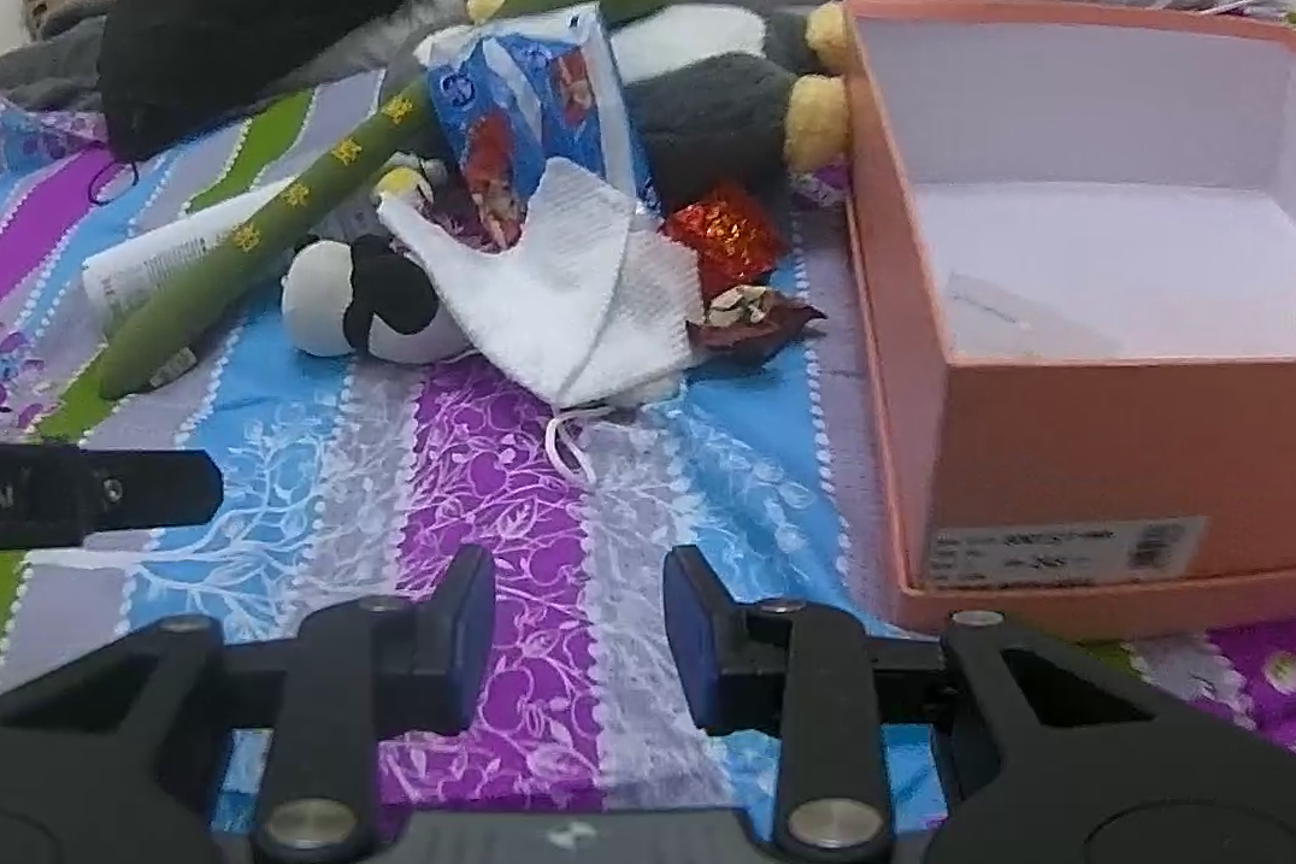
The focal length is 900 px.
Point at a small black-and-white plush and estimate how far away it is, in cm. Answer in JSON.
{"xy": [357, 295], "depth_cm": 42.4}
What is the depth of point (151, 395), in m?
0.454
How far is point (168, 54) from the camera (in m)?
0.692
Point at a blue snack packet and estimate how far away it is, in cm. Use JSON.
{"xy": [524, 88], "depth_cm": 43.0}
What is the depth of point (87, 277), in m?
0.477
